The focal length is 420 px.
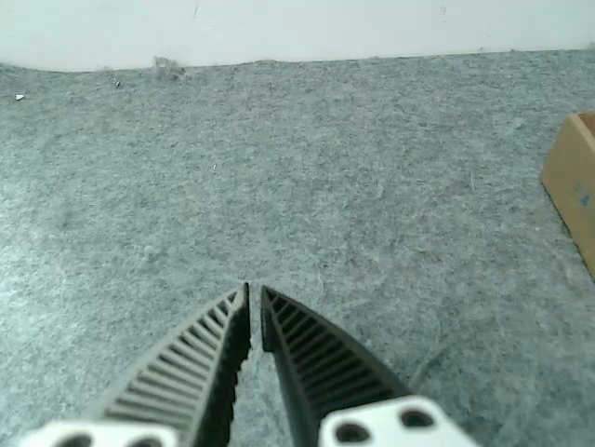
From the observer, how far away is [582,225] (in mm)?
230

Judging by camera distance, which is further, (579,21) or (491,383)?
(579,21)

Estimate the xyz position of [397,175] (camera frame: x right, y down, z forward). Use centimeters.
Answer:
(7.0, -3.4, 28.7)

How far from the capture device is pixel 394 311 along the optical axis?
22.2cm

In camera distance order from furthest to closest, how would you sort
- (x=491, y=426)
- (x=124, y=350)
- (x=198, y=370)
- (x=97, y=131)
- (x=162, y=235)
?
(x=97, y=131)
(x=162, y=235)
(x=124, y=350)
(x=491, y=426)
(x=198, y=370)

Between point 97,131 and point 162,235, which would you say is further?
point 97,131

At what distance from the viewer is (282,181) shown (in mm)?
291

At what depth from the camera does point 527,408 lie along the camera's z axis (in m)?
0.187

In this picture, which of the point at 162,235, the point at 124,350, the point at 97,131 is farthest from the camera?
the point at 97,131

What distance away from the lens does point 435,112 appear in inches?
13.05

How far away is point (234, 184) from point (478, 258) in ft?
0.533

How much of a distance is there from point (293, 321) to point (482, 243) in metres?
0.176

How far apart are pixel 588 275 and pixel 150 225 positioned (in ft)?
0.850

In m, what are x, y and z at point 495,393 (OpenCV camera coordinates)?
(0.091, 0.077, 0.193)

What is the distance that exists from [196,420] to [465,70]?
1.235 feet

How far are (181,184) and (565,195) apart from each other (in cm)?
24.3

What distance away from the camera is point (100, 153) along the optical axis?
32.9 cm

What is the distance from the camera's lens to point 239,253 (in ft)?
0.833

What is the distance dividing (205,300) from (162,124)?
0.178 metres

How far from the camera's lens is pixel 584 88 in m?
0.340

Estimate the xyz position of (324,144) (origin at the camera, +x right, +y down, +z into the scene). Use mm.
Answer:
(22, -60, 314)

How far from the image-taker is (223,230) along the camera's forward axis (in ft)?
0.875

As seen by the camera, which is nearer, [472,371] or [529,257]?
[472,371]
